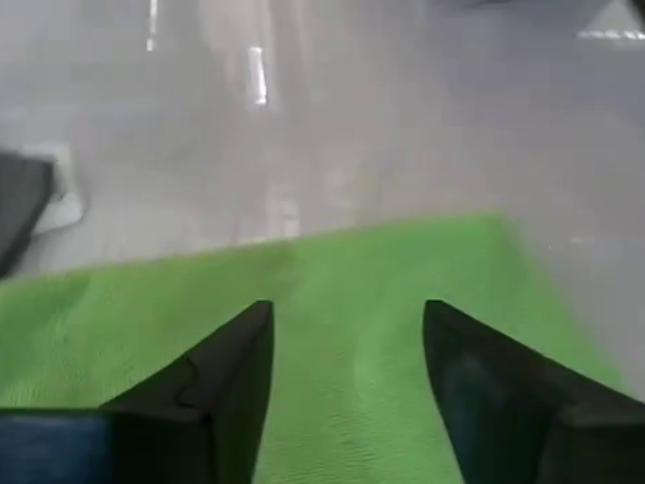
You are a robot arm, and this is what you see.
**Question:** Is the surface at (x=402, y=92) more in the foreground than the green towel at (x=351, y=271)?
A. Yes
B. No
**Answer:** B. No

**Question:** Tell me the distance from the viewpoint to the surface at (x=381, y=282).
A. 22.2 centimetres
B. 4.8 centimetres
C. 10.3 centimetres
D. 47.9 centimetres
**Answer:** A. 22.2 centimetres

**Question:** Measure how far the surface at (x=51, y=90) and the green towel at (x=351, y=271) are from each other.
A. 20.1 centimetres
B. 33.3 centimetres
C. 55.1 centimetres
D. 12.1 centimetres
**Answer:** A. 20.1 centimetres

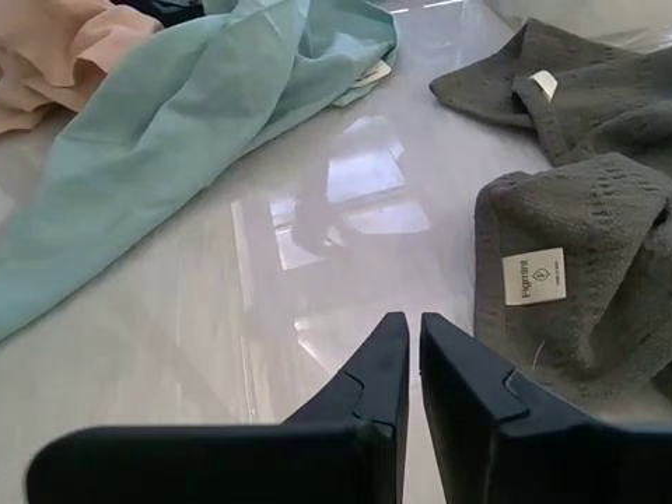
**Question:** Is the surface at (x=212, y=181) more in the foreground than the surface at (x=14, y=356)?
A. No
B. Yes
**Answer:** A. No

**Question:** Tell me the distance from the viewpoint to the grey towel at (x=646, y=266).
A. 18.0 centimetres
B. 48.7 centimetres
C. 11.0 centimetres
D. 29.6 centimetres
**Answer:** A. 18.0 centimetres

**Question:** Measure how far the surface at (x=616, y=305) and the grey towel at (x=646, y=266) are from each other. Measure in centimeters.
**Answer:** 2.1 centimetres

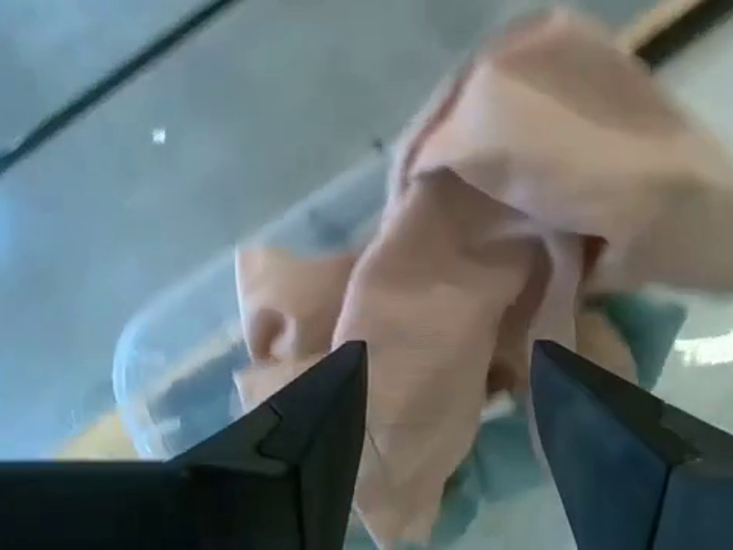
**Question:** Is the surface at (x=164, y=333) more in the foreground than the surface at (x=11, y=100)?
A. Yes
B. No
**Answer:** A. Yes

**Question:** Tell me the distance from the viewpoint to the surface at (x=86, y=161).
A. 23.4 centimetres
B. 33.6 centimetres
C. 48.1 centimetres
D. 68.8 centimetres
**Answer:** C. 48.1 centimetres

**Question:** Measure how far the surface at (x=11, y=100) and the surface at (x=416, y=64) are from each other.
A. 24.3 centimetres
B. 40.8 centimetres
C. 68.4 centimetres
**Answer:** B. 40.8 centimetres

